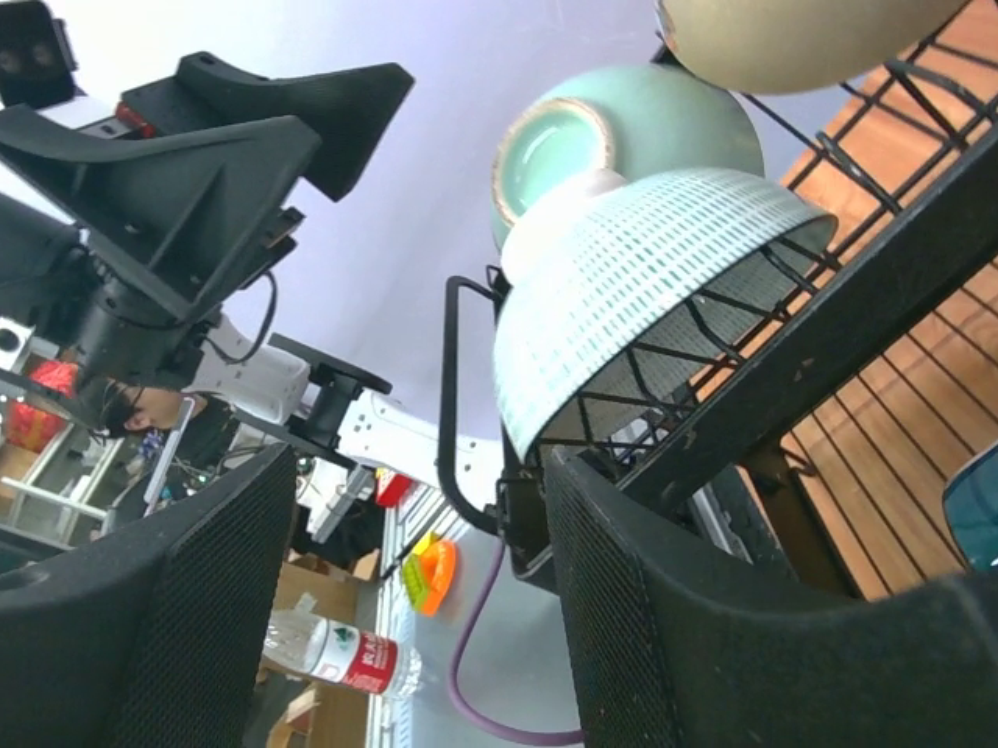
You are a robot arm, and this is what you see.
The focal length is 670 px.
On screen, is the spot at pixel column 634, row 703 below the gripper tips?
yes

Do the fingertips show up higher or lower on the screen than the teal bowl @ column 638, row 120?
lower

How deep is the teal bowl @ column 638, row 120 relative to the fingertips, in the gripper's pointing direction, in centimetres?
around 14.3 cm

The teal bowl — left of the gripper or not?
no

